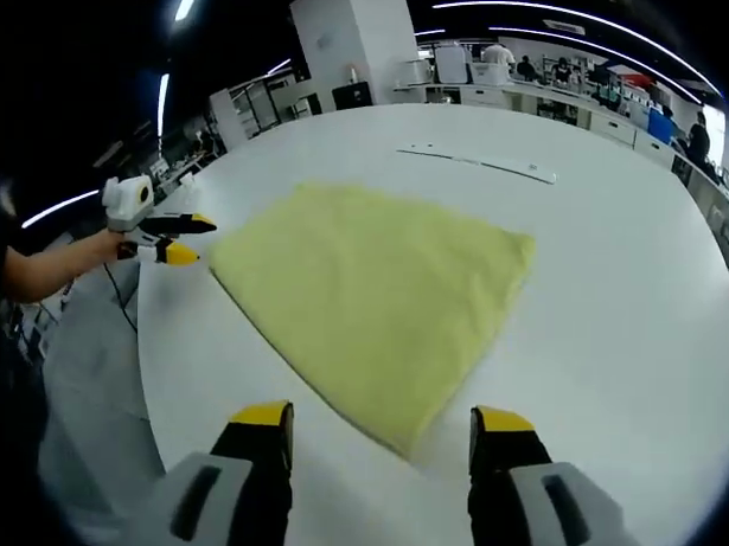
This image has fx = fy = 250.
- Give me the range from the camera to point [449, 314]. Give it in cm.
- Looks like 17.0 cm.
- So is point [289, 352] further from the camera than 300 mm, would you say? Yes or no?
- no
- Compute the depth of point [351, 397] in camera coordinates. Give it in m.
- 0.145 m.
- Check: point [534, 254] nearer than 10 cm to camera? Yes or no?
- no
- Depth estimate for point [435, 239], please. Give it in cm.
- About 23.0 cm from the camera.
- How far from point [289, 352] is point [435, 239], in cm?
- Roughly 16.3 cm in a straight line.
